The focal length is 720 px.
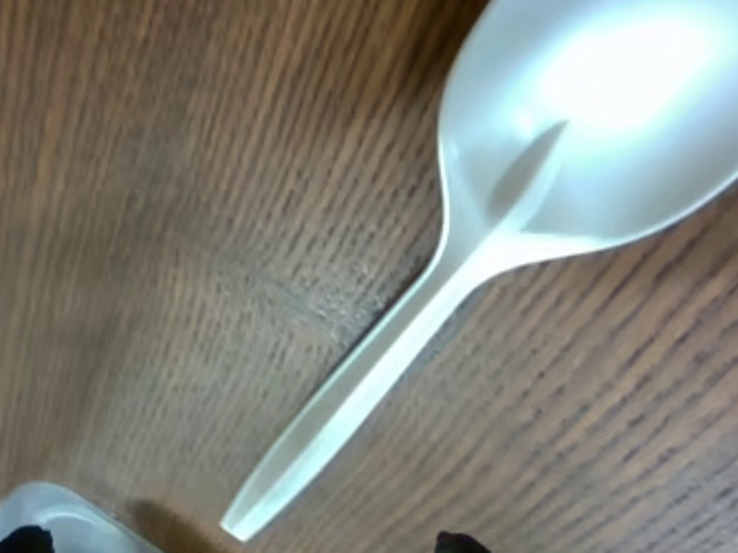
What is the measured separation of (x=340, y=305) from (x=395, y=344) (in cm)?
1.2

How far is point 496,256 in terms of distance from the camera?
0.112m

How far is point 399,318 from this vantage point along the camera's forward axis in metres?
0.131

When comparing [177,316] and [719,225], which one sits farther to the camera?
[177,316]

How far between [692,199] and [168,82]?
0.269 feet

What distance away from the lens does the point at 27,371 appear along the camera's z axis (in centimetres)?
16.9

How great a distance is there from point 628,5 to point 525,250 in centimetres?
3.4

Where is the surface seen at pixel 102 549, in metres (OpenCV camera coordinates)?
(-0.072, 0.075, 0.183)

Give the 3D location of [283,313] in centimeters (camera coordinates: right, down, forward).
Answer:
(-1.7, 0.7, 13.8)

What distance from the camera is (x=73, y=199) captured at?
0.454 ft

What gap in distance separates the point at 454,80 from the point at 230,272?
58 millimetres

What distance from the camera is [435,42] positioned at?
0.352 ft

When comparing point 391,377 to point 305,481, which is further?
point 305,481

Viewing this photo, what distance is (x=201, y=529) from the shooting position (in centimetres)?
17.9

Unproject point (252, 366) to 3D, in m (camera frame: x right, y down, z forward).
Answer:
(-0.025, 0.019, 0.147)

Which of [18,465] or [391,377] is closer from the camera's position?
[391,377]

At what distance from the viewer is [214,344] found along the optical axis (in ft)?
0.481

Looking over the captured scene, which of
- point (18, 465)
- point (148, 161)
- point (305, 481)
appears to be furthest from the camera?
point (18, 465)

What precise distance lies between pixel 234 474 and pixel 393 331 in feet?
0.197

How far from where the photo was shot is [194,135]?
0.124m

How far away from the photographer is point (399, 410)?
142 millimetres

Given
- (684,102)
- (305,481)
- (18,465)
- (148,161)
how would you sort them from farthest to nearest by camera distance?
(18,465), (305,481), (148,161), (684,102)

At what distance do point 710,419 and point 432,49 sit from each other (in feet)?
0.243
